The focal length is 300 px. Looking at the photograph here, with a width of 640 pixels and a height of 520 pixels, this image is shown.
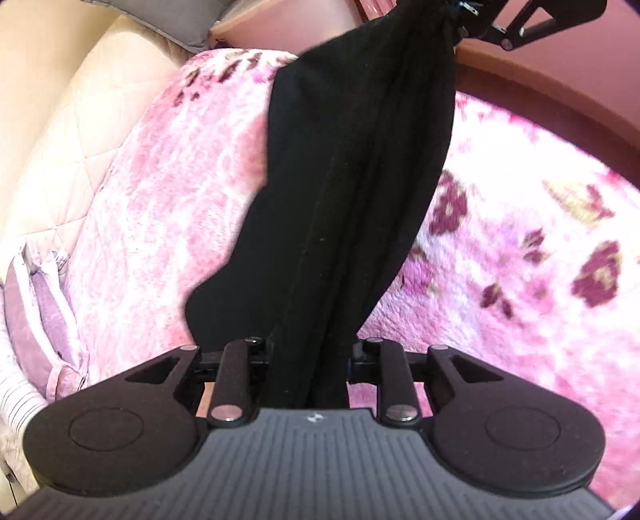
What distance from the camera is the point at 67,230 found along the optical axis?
592 millimetres

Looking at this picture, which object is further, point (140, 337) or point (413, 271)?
point (140, 337)

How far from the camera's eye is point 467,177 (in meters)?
0.234

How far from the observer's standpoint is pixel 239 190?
35.1cm

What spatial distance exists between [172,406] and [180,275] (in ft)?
1.137

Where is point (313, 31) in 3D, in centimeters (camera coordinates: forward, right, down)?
(59.5, -1.9, -59.4)

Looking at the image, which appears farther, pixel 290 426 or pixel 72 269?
pixel 72 269

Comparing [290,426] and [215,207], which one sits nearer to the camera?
[290,426]

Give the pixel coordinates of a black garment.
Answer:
(353, 168)

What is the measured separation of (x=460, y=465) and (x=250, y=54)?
618 mm

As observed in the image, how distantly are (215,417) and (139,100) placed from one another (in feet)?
2.716

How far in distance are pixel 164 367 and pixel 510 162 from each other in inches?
11.36

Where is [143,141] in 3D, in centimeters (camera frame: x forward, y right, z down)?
(57.0, -41.5, -28.8)

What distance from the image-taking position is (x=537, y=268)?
19.0 cm

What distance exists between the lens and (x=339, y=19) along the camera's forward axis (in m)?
0.597

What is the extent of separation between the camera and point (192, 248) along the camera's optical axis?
1.215 feet

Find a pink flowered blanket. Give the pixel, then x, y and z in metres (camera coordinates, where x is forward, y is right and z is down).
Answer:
(520,248), at (0.201, 0.160, -0.012)

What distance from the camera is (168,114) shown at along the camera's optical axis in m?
0.539

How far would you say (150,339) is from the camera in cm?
37.7
